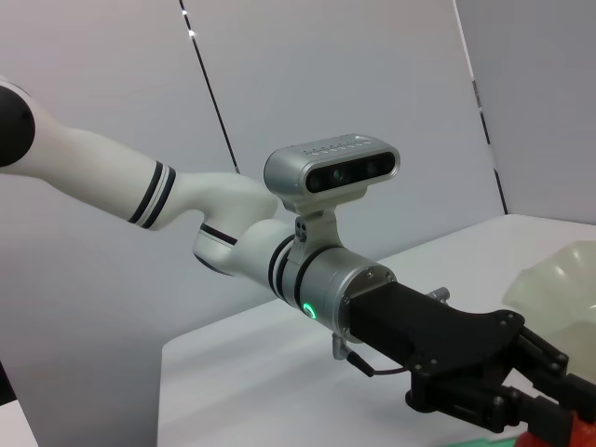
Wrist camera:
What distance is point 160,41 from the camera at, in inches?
Close to 32 inches.
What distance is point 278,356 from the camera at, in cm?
Around 65 centimetres.
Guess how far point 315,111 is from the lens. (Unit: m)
Depth: 0.87 metres.
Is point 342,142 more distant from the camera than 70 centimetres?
no
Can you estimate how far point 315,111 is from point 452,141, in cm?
Approximately 23 centimetres.
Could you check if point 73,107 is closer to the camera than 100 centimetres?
yes
